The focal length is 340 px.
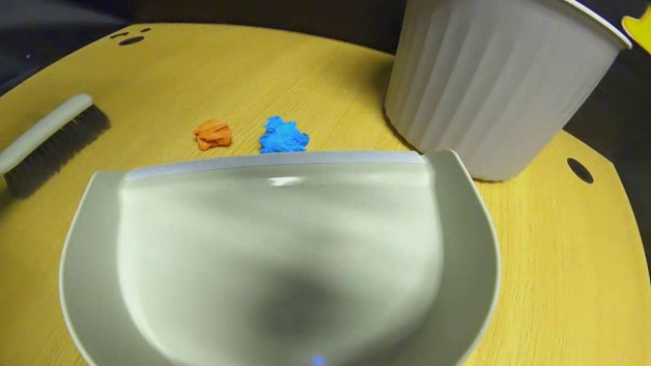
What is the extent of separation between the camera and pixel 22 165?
0.715 ft

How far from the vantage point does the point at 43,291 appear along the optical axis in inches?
6.92

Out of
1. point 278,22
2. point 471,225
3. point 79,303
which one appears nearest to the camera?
point 79,303

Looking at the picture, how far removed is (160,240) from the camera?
162 mm

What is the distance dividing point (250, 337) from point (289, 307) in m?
0.03

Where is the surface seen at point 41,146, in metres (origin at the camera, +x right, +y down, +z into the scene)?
(-0.269, -0.064, 0.239)

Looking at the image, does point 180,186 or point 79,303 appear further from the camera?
point 180,186

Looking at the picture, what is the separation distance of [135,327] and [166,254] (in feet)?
0.16

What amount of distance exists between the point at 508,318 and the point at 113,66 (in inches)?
24.86

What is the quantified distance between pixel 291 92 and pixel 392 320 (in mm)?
322

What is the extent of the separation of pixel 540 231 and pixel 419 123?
177mm

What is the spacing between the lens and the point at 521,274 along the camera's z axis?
0.26m

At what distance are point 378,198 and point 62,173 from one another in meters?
0.31

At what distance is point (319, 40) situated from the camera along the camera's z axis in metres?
0.53

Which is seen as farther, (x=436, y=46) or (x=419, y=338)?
(x=436, y=46)

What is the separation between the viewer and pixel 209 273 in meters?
0.15

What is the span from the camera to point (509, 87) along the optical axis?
0.23m

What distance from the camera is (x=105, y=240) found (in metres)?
0.15

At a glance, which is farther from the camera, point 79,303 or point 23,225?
point 23,225

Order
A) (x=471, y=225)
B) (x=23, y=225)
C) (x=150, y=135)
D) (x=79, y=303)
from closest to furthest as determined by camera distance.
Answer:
1. (x=79, y=303)
2. (x=471, y=225)
3. (x=23, y=225)
4. (x=150, y=135)

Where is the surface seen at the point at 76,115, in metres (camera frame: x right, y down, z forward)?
(-0.243, -0.098, 0.264)

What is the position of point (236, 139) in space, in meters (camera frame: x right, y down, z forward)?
(-0.084, -0.051, 0.317)

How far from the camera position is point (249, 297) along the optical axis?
15.0 cm
